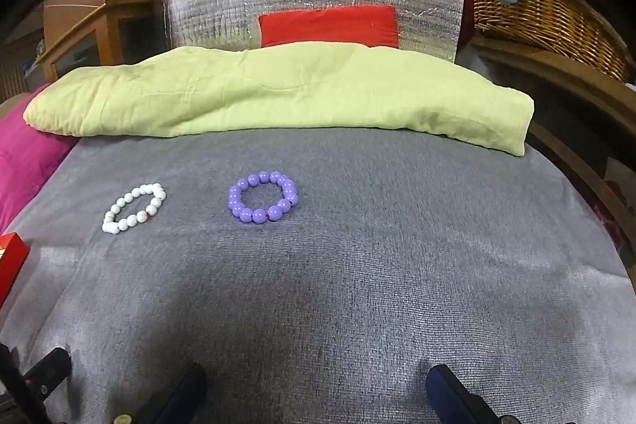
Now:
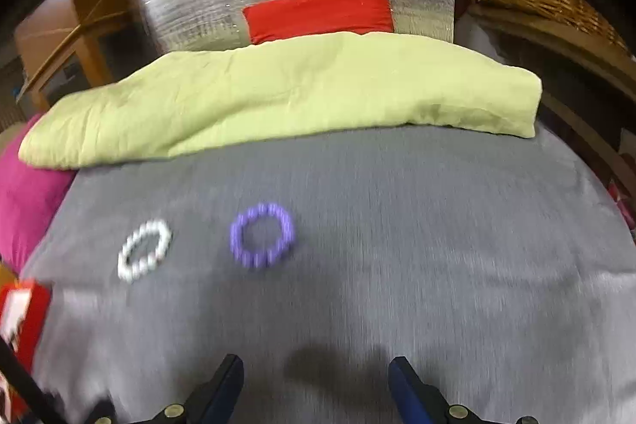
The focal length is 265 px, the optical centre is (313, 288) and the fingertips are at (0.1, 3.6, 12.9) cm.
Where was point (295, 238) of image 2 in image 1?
[297, 201]
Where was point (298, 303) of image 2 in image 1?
[297, 257]
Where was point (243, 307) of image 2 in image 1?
[236, 259]
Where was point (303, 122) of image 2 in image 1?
[308, 116]
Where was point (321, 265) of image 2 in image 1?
[322, 225]
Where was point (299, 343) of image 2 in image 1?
[297, 295]
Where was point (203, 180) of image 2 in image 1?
[203, 155]
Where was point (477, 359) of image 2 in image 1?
[483, 327]
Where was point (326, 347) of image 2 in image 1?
[326, 300]
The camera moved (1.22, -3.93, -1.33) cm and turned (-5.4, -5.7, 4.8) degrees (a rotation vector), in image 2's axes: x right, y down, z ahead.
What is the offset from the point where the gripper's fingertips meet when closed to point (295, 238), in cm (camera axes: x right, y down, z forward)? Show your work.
Match in image 1: (297, 201)
Lens distortion: small
With the camera's turn undone = (297, 201) rotated by (5.4, 5.7, -4.8) degrees = (315, 173)
Parallax in y = 173 - 238 = -65 px
Pixels from centre = 173 - 288 = -115 px
Depth = (focal length * move down - pixels from centre * move ahead) / parallax = (265 * (-3.93) - (-115) * (-1.33)) / (-65) = (-1041.45 - 152.95) / (-65) = -1194.4 / (-65) = 18.4 cm
Right of the camera = (x - centre x) * depth / focal length = (295 - 313) * 18.4 / 265 = -1.2 cm
Down from the camera = (y - centre y) * depth / focal length = (238 - 288) * 18.4 / 265 = -3.5 cm
Offset = (right, down, depth) - fingertips = (-1.2, -3.5, 18.4) - (0.1, 3.6, 12.9) = (-1.3, -7.1, 5.5) cm
If I closed now, would that point be between the fingertips? no
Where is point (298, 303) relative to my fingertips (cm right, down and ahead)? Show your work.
Match in image 1: (297, 257)
Lens distortion: small
With the camera's turn undone = (297, 257) rotated by (5.4, 5.7, -4.8) degrees = (320, 232)
Parallax in y = 232 - 303 = -71 px
Pixels from centre = 232 - 288 = -56 px
Depth = (focal length * move down - pixels from centre * move ahead) / parallax = (265 * (-3.93) - (-56) * (-1.33)) / (-71) = (-1041.45 - 74.48) / (-71) = -1115.93 / (-71) = 15.7 cm
Right of the camera = (x - centre x) * depth / focal length = (298 - 313) * 15.7 / 265 = -0.9 cm
Down from the camera = (y - centre y) * depth / focal length = (303 - 288) * 15.7 / 265 = 0.9 cm
Offset = (right, down, depth) - fingertips = (-0.9, 0.9, 15.7) - (0.1, 3.6, 12.9) = (-1.0, -2.7, 2.8) cm
If I closed now, would that point be between the fingertips? no
